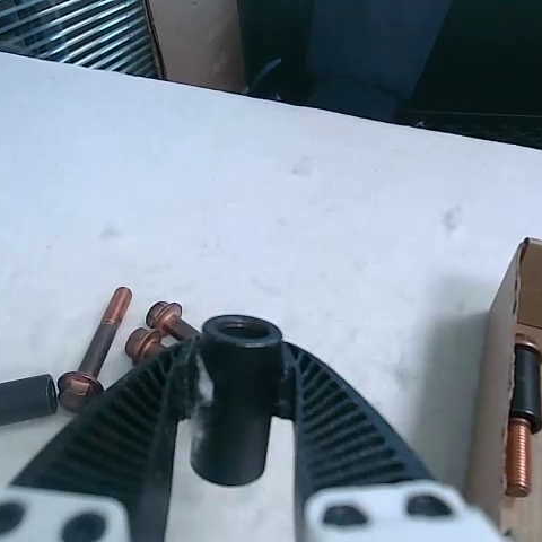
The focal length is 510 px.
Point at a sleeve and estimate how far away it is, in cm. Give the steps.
Location: (236, 394)
Edge pixels: (233, 486), (245, 316)
Size in the image = √((245 − 233)² + (486 − 316)²) = 170 px
Real size ≈ 4.3 cm
Distance from the camera = focal length × real size ÷ size in the image = 510 × 4.3 ÷ 170 = 12.9 cm
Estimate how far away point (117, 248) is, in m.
0.308
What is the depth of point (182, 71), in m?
1.544
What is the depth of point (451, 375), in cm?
24.2
